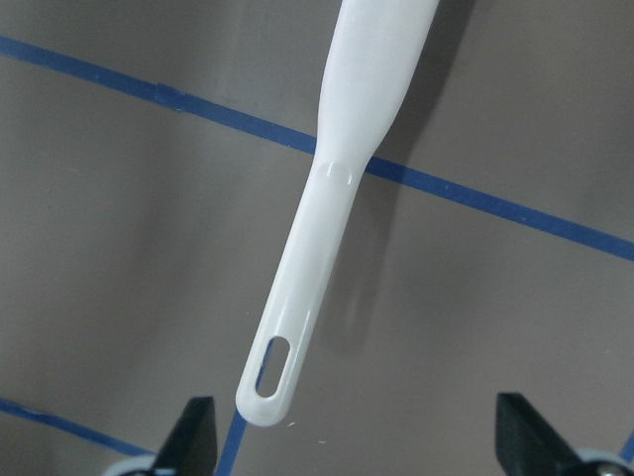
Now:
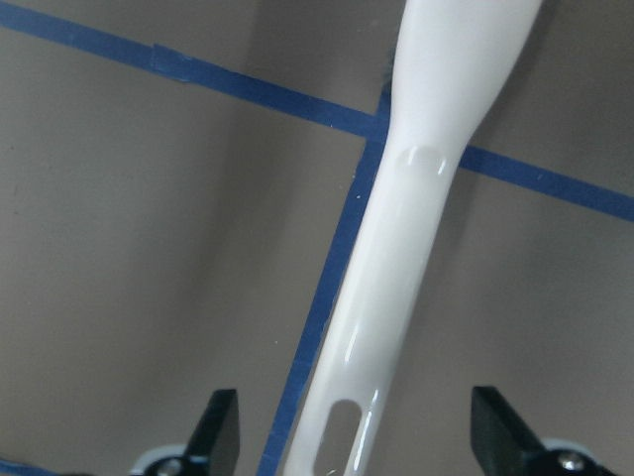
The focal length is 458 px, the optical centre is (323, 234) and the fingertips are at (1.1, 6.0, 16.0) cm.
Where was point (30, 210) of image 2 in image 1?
[60, 205]
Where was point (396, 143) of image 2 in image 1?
[319, 159]
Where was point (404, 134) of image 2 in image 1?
[324, 152]
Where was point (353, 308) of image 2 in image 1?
[284, 278]
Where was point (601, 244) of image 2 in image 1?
[495, 241]
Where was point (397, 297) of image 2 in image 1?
[316, 272]
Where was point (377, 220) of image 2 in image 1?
[305, 216]
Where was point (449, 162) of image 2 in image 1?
[355, 174]
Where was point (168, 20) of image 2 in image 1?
[169, 65]
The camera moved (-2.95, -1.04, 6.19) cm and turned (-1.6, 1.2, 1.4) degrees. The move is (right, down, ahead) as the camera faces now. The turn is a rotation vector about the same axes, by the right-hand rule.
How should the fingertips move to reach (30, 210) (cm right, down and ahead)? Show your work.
In image 1: (60, 205)
Lens distortion: small
Without the rotation = (60, 205) rotated by (1.6, -1.2, -1.4) degrees = (46, 198)
Shift in x = 46 − 30 = 16 px
Pixels from centre = 46 − 323 = -277 px
Depth = (focal length × move right − pixels from centre × move ahead) / shift = (458 × (-2.95) − (-277) × 6.19) / 16 = (-1351.1 − (-1714.63)) / 16 = 363.53 / 16 = 22.7 cm
Right of the camera = (x − centre x) × depth / focal length = (30 − 323) × 22.7 / 458 = -14.5 cm
Down from the camera = (y − centre y) × depth / focal length = (210 − 234) × 22.7 / 458 = -1.2 cm
From the fingertips = (right, down, depth) − fingertips = (-14.5, -1.2, 22.7) − (1.1, 6.0, 16.0) = (-15.6, -7.2, 6.7) cm
Between the fingers? no
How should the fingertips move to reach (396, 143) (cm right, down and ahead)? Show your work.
In image 1: (319, 159)
Lens distortion: small
Without the rotation = (319, 159) rotated by (1.6, -1.2, -1.4) degrees = (307, 146)
Shift in x = 307 − 396 = -89 px
Pixels from centre = 307 − 323 = -16 px
Depth = (focal length × move right − pixels from centre × move ahead) / shift = (458 × (-2.95) − (-16) × 6.19) / (-89) = (-1351.1 − (-99.04)) / (-89) = -1252.06 / (-89) = 14.1 cm
Right of the camera = (x − centre x) × depth / focal length = (396 − 323) × 14.1 / 458 = 2.2 cm
Down from the camera = (y − centre y) × depth / focal length = (143 − 234) × 14.1 / 458 = -2.8 cm
From the fingertips = (right, down, depth) − fingertips = (2.2, -2.8, 14.1) − (1.1, 6.0, 16.0) = (1.1, -8.8, -1.9) cm
Between the fingers? no
